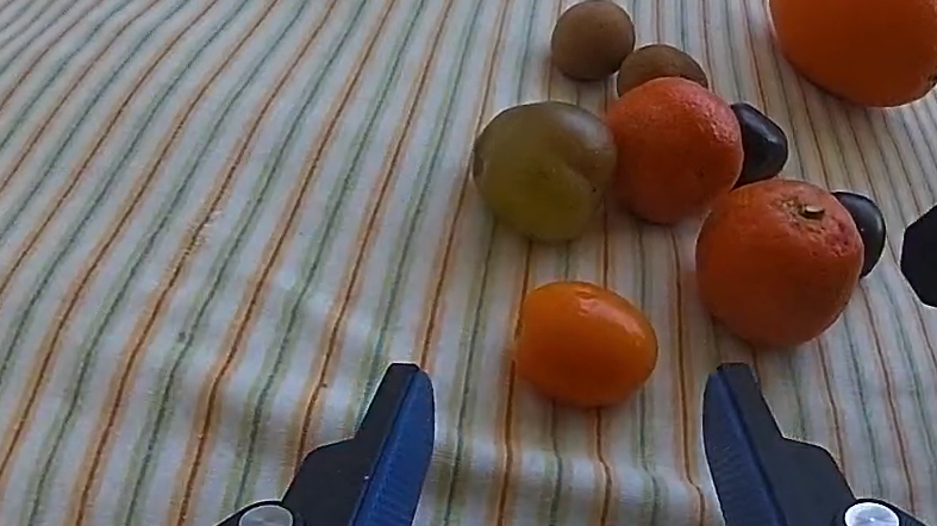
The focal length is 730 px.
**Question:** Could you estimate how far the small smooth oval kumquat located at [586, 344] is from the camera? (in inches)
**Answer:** About 5.3 in.

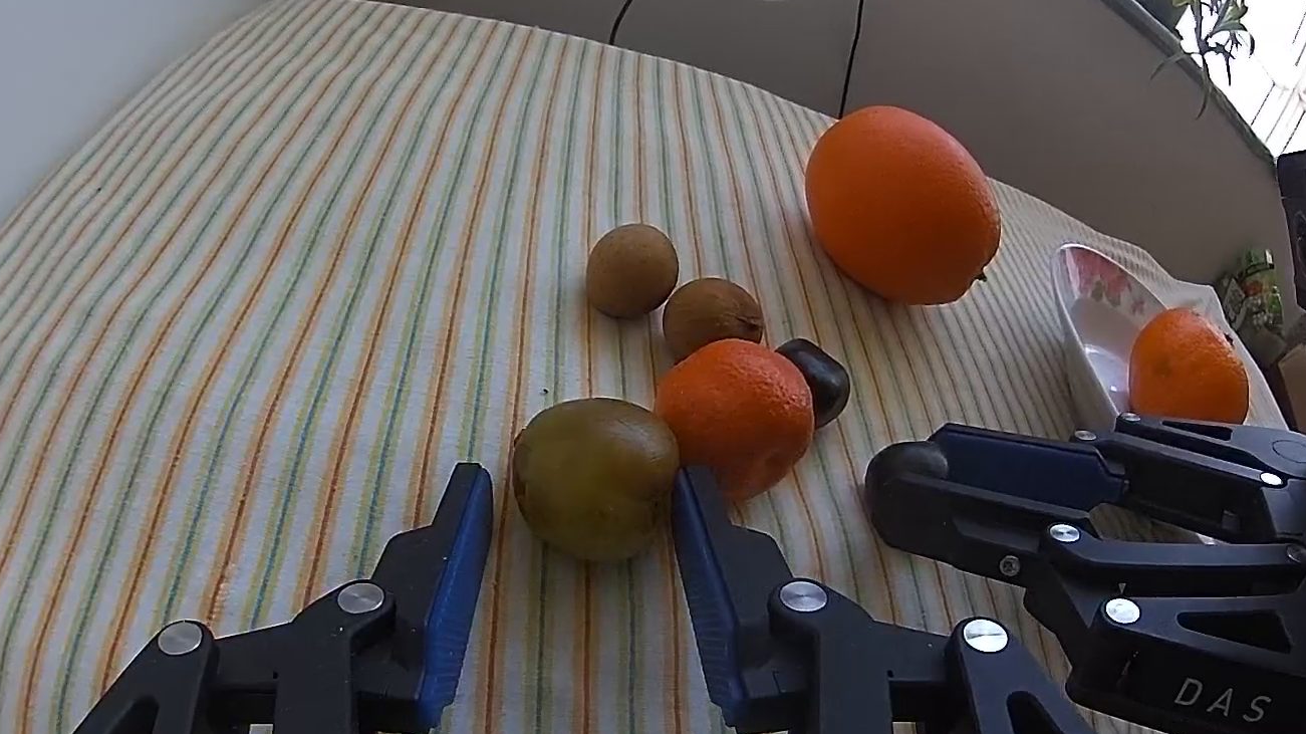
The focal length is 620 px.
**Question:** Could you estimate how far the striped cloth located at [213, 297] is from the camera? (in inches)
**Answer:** About 5.5 in.

